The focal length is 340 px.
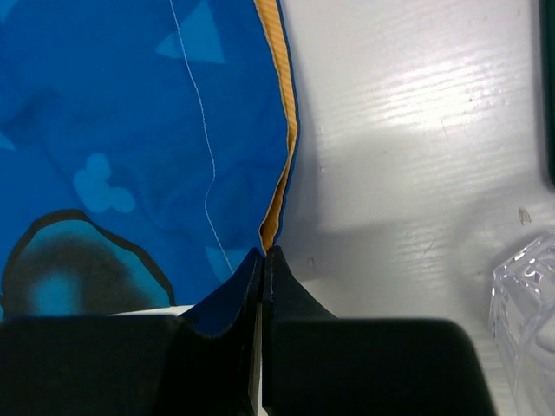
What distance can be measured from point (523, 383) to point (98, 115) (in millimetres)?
241

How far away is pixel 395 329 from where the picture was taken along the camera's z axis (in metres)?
0.033

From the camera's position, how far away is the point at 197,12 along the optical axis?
6.20 inches

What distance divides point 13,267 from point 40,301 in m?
0.029

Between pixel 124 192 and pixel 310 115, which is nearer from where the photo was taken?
pixel 310 115

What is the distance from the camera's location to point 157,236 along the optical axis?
18.7 centimetres

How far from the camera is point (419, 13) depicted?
0.444 feet

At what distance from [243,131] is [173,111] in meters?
0.039

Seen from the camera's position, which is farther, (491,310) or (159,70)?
(159,70)

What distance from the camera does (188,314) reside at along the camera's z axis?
80mm

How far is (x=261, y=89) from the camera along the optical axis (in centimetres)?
15.7

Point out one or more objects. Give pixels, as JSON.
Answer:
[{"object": "clear glass", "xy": [528, 299]}]

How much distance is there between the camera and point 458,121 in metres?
0.137

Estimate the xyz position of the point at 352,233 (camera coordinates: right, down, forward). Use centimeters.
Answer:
(3.4, 1.1, 15.7)

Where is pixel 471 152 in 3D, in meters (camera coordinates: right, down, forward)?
(0.078, -0.024, 0.138)

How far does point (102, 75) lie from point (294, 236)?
5.11 inches

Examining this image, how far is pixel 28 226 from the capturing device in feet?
0.701
